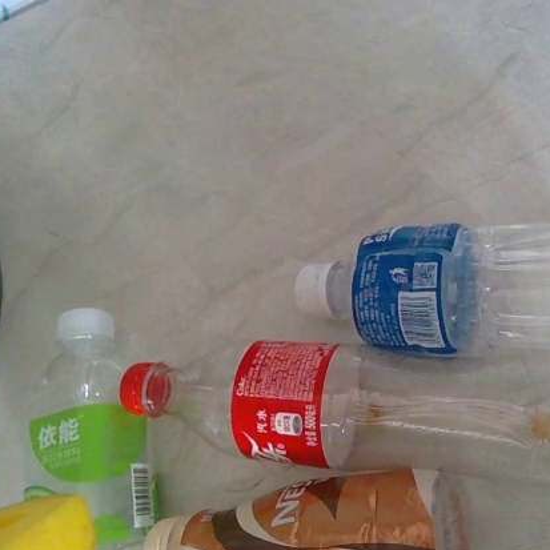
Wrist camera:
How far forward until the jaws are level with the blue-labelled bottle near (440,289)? 5.7 inches.
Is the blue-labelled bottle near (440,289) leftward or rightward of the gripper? Right.
